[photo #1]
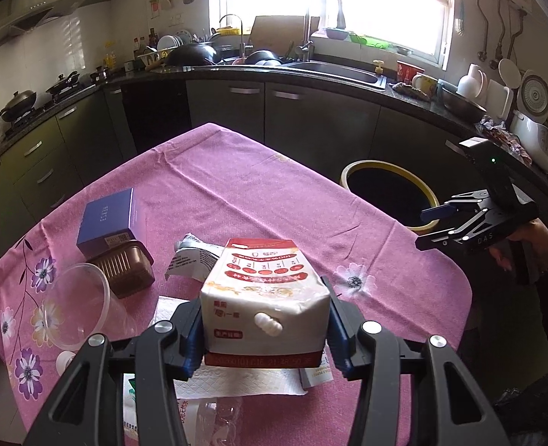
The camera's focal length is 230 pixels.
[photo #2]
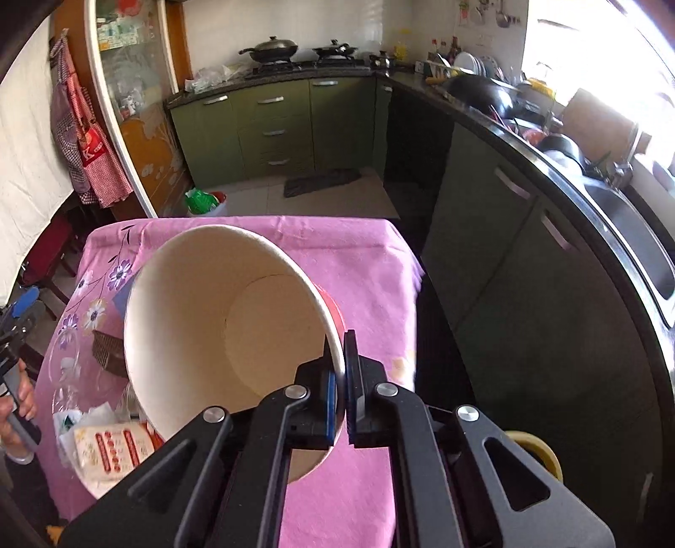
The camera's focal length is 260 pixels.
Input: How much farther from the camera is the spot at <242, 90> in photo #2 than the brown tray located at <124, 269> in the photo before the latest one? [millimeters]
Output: 955 mm
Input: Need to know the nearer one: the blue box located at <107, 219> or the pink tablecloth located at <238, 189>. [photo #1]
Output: the blue box
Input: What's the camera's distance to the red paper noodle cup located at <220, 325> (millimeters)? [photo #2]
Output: 152 mm
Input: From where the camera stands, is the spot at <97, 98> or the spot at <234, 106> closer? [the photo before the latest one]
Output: the spot at <234, 106>
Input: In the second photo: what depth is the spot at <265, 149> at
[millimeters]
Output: 1482 mm
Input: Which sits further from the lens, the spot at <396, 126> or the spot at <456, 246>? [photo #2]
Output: the spot at <396, 126>
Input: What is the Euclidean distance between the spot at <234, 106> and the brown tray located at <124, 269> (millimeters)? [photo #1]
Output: 839 mm
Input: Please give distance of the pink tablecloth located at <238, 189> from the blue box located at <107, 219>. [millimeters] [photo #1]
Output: 195 mm
